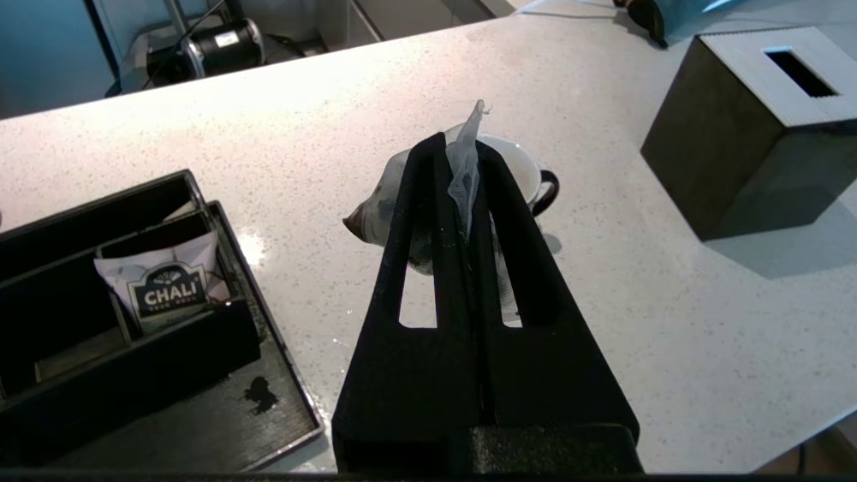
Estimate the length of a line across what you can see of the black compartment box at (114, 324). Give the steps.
True span ≈ 15.9 cm
Opposite edges: (74, 209), (146, 413)
Span in pixels = √((146 − 74)² + (413 − 209)²) = 216 px
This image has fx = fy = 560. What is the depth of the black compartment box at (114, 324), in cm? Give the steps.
Distance from the camera = focal length × true span ÷ span in pixels = 560 × 15.9 ÷ 216 = 41.2 cm
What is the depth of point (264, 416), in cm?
40.4
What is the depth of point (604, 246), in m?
0.524
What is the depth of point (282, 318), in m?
0.461
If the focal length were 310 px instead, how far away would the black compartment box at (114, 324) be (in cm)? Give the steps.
Distance from the camera = focal length × true span ÷ span in pixels = 310 × 15.9 ÷ 216 = 22.8 cm
